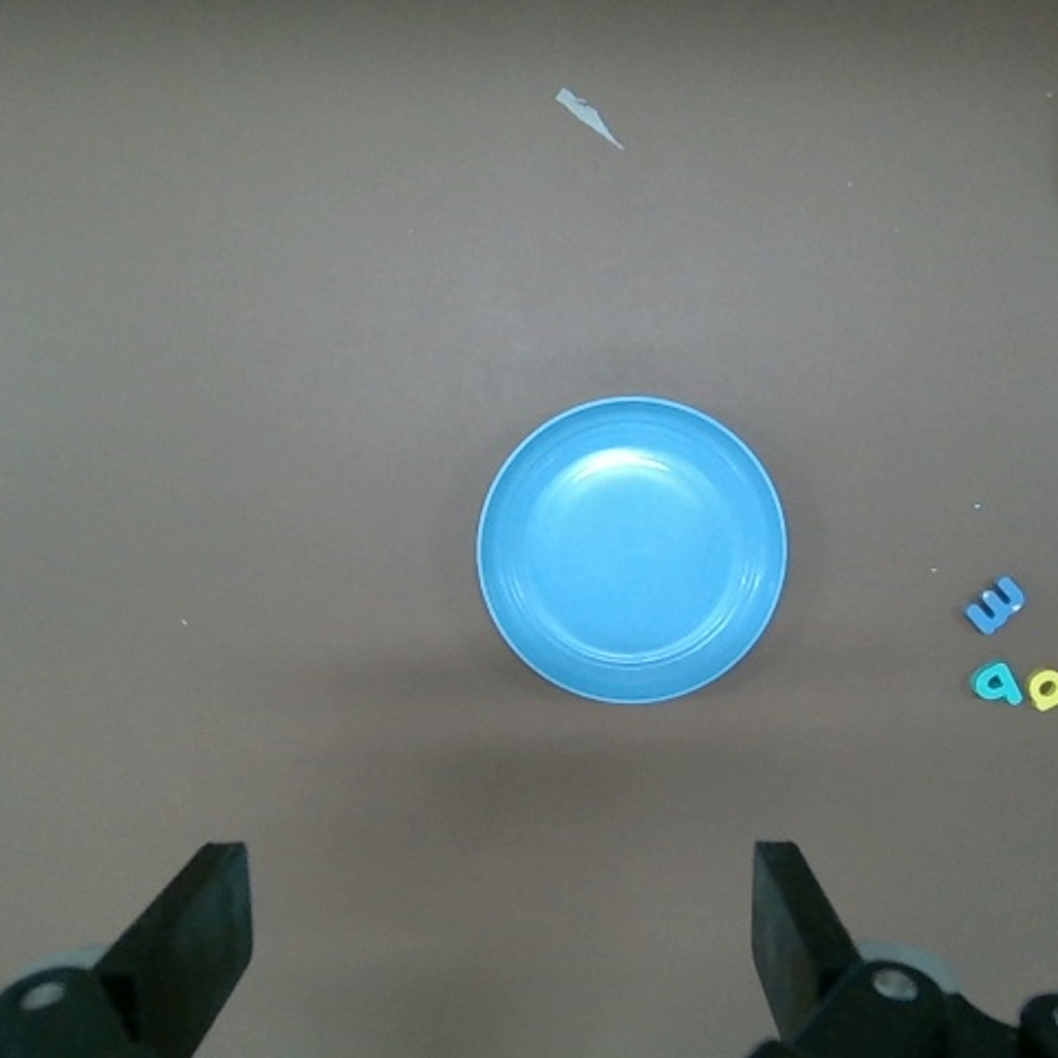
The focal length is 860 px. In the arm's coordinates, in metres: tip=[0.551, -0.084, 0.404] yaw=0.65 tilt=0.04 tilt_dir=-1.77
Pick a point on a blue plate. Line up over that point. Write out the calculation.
Blue plate: pixel (631, 534)
Going straight down, the gripper lands at: (560, 563)
Gap right in the image ≈ 0.047 m
Gap up in the image ≈ 0.020 m
Image right, in the arm's axes = (cos(yaw), sin(yaw)) = (cos(0.65), sin(0.65)) = (0.796, 0.605)
Image up, in the arm's axes = (-sin(yaw), cos(yaw)) = (-0.605, 0.796)
Move = gap right · image right + gap up · image up = 0.047 · (0.796, 0.605) + 0.020 · (-0.605, 0.796) = (0.025, 0.044) m
New position = tip + move = (0.551, -0.084) + (0.025, 0.044) = (0.576, -0.040) m
Length of the move = √(0.025² + 0.044²) = 0.051 m
Lined up before the move (within 0.02 m)? 0.051 ≥ 0.02, so no
